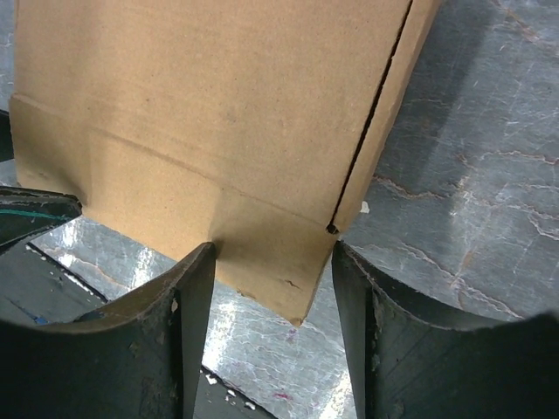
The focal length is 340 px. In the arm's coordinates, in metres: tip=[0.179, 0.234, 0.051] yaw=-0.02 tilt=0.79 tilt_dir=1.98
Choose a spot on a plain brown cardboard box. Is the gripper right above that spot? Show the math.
Plain brown cardboard box: at (228, 122)
Going straight down, the gripper lands at: (272, 251)
Gap right in the picture ≈ -0.012 m
Gap up in the picture ≈ 0.054 m
Picture right, in the arm's axes = (cos(yaw), sin(yaw)) = (cos(-0.02), sin(-0.02)) = (1.000, -0.020)
Picture up, in the arm's axes = (-sin(yaw), cos(yaw)) = (0.020, 1.000)
Move = gap right × picture right + gap up × picture up = -0.012 × (1.000, -0.020) + 0.054 × (0.020, 1.000) = (-0.011, 0.054) m
Target = tip + move = (0.179, 0.234) + (-0.011, 0.054) = (0.168, 0.288) m
Length of the move = √((-0.011)² + 0.054²) = 0.055 m
Lined up (within 0.02 m)? 0.055 ≥ 0.02, so no
